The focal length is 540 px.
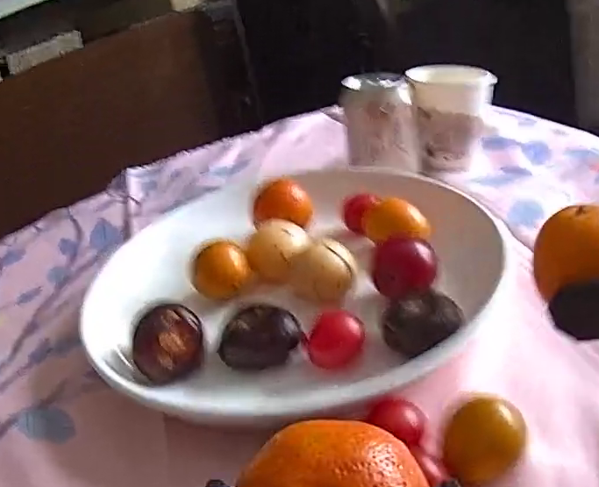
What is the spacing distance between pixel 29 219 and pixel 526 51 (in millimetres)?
1298

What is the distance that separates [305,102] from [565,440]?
1.036 meters

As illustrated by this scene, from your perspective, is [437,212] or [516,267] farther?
[437,212]

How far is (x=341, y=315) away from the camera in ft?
0.865

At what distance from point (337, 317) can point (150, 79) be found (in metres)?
0.968

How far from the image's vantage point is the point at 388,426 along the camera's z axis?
8.21 inches

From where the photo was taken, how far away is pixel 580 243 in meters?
0.142

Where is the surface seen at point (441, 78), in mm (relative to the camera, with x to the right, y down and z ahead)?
(127, -158, 476)

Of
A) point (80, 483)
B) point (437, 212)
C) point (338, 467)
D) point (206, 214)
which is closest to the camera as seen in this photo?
point (338, 467)

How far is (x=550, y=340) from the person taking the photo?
0.268 meters

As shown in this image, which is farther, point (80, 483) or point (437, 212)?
point (437, 212)

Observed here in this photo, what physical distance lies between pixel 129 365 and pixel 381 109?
28.1 cm

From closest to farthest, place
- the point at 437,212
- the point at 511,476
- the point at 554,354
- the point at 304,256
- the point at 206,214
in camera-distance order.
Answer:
the point at 511,476, the point at 554,354, the point at 304,256, the point at 437,212, the point at 206,214

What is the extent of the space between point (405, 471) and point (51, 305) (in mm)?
365

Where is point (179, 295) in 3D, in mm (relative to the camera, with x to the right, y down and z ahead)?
(-80, 33, 353)

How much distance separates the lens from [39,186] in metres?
1.041

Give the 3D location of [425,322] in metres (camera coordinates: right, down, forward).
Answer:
(0.061, 0.037, 0.252)

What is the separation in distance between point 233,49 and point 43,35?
0.447 meters

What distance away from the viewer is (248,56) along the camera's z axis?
1.080 metres

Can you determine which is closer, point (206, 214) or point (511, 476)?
point (511, 476)

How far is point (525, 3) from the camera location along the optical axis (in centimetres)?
128.8

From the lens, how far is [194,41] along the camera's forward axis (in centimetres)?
109.9

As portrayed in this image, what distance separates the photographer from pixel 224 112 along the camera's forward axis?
3.836 ft
